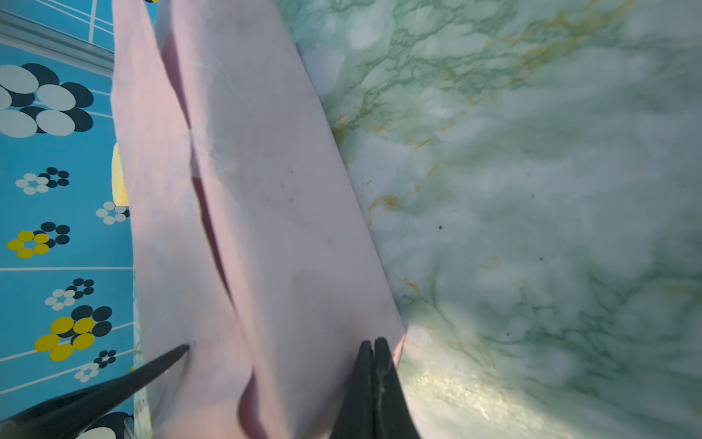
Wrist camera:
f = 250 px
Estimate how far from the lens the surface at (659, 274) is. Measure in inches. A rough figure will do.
Depth: 3 inches.
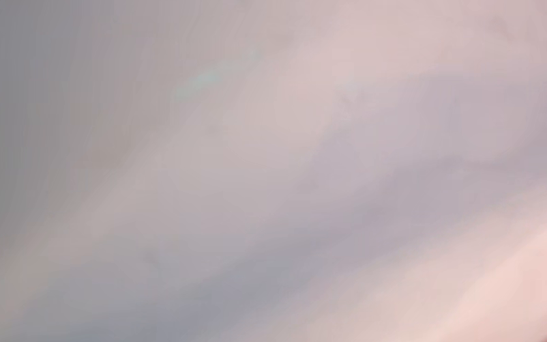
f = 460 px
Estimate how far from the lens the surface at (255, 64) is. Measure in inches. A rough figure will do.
Depth: 2 inches.
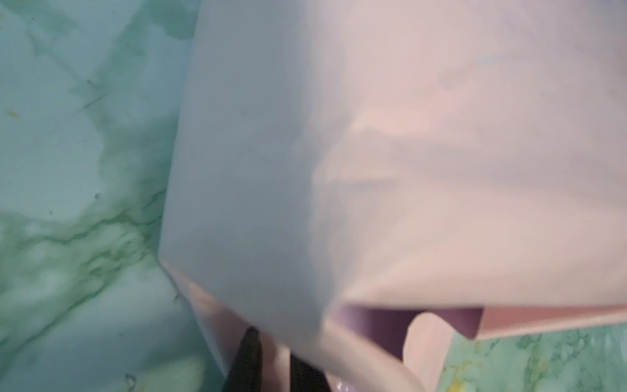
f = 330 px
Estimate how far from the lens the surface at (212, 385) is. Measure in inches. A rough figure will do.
Depth: 4 inches.
